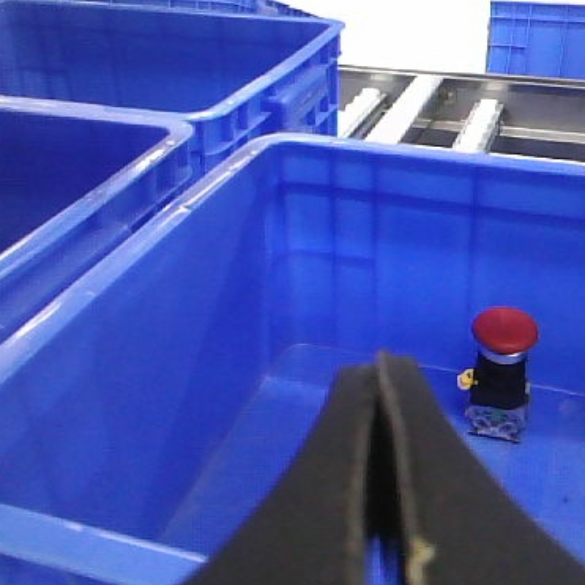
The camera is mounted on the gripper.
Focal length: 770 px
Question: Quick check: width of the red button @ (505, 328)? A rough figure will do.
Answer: I'd put it at 4 centimeters.

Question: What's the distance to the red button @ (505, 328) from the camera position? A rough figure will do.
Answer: About 44 centimeters from the camera.

